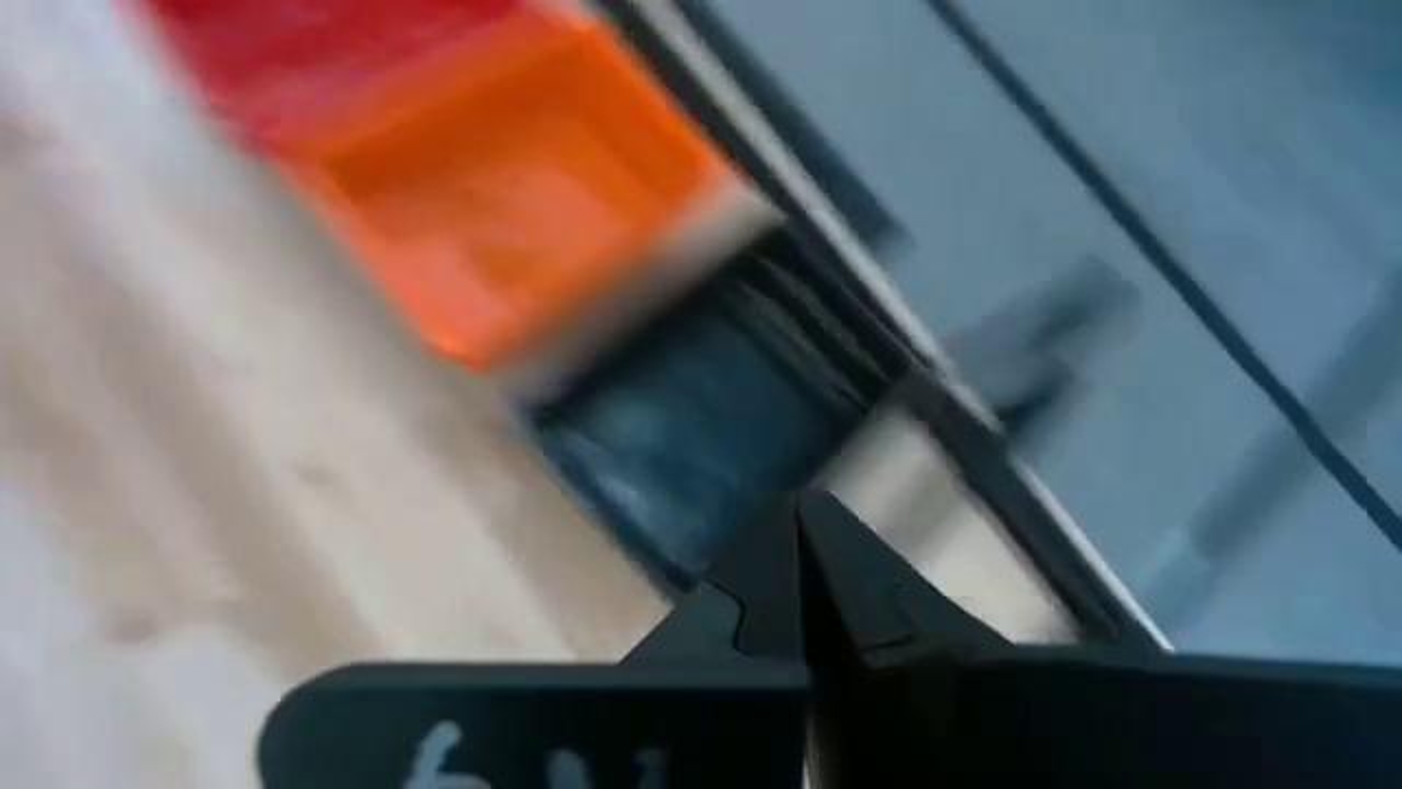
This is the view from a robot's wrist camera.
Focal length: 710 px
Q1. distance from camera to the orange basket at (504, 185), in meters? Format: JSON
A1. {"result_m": 0.340}

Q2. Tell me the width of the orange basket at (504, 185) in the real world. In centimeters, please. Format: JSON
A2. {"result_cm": 15.6}

